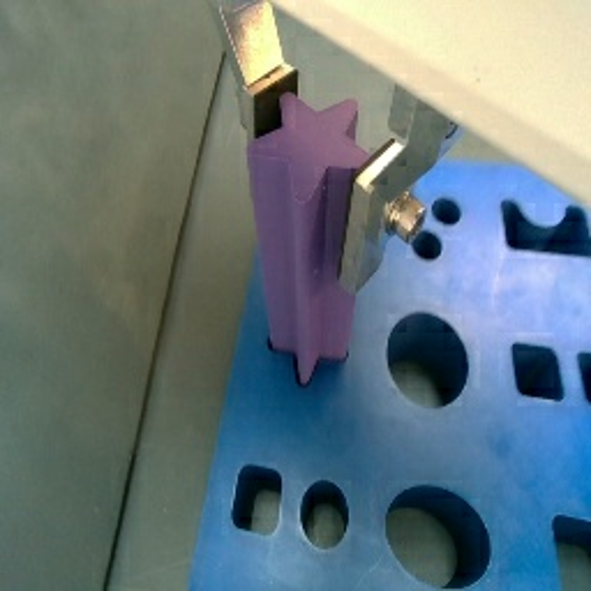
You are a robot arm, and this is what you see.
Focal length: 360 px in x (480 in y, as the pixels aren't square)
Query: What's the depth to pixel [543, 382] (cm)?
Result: Its depth is about 20.8 cm.
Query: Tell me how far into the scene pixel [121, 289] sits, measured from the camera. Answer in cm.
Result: Looks like 26.1 cm.
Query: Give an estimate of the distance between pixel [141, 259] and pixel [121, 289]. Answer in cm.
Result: My estimate is 2.6 cm.
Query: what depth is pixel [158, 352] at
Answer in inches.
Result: Maybe 10.8 in.
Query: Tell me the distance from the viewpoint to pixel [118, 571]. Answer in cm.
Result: Roughly 21.7 cm.
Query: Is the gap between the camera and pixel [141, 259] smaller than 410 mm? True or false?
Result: True
